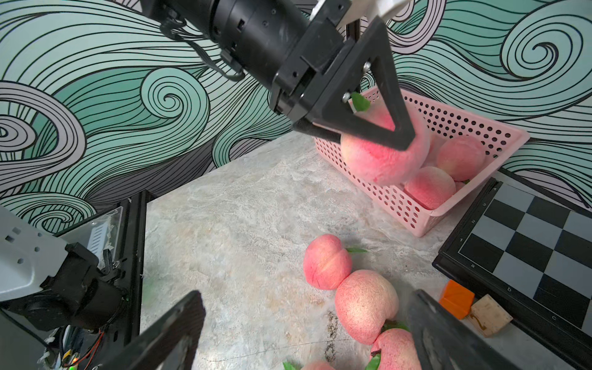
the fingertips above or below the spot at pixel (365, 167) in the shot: below
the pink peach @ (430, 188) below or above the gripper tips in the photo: above
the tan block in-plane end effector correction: right 22.6cm / down 16.1cm
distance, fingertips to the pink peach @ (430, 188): 32.0cm
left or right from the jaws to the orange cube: right
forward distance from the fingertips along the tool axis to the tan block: 9.7cm
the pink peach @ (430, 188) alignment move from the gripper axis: right 20.5cm / down 6.8cm
